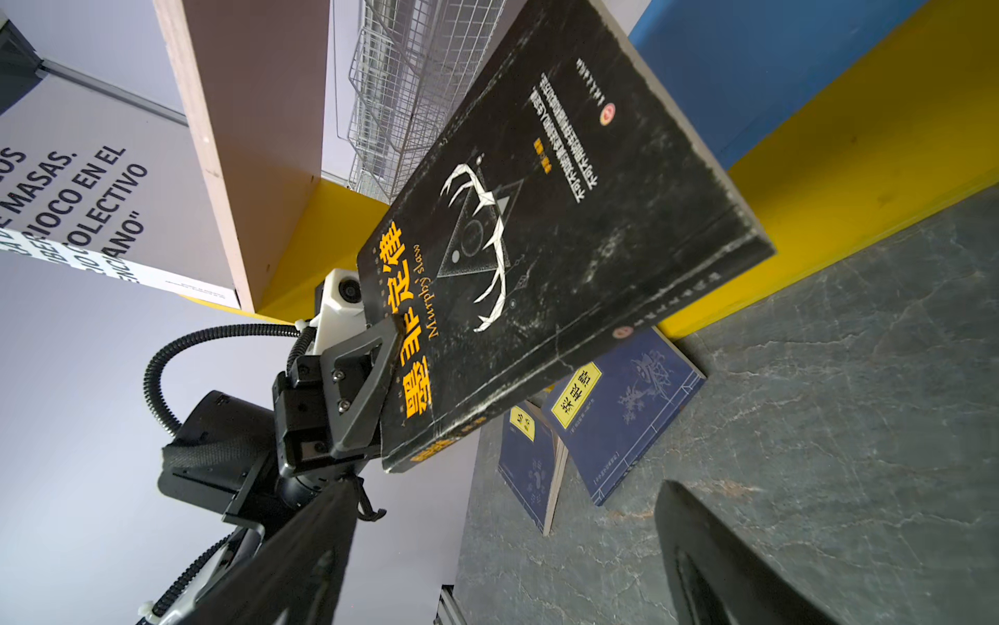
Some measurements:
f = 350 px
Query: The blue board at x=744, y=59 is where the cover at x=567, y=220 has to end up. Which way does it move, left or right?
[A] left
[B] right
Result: [B] right
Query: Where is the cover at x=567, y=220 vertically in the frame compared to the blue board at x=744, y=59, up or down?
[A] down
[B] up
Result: [A] down
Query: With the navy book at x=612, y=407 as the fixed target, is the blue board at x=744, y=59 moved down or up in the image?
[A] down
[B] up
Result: [A] down
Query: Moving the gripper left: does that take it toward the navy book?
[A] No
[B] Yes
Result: [A] No
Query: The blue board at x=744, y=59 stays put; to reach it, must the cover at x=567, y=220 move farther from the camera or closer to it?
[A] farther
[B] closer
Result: [A] farther
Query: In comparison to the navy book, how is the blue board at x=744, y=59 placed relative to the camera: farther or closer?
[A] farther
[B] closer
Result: [B] closer
